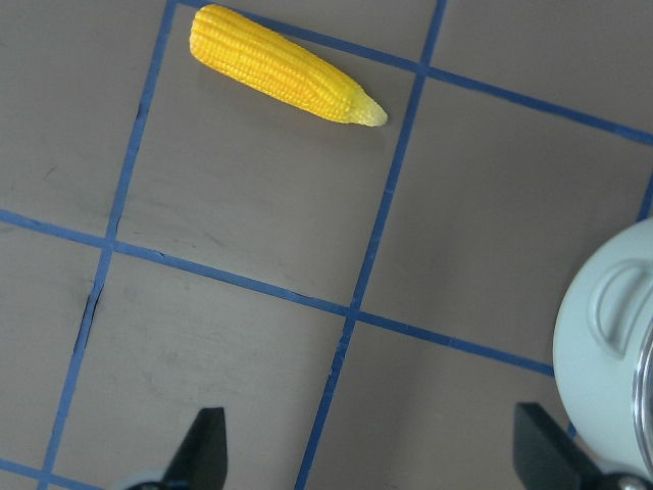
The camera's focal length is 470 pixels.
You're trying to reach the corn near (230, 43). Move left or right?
Left

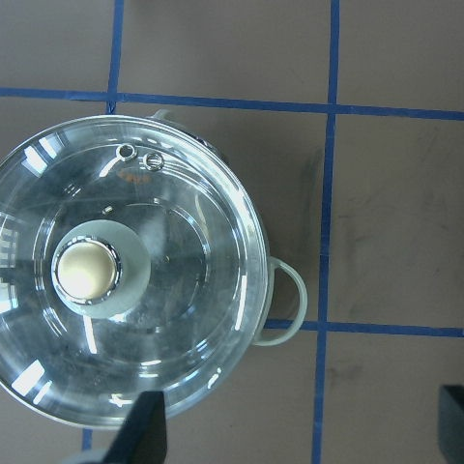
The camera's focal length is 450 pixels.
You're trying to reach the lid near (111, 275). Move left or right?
Left

